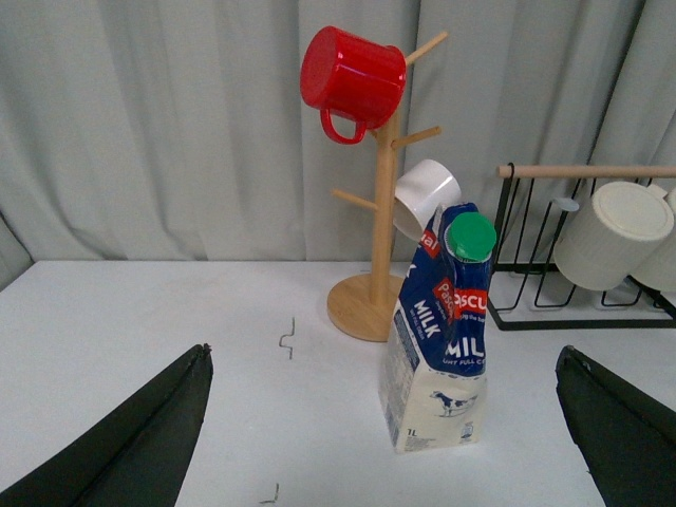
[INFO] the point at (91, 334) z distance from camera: 48.1 centimeters
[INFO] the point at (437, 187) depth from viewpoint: 44.2 centimeters
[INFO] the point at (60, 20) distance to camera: 41.2 centimeters
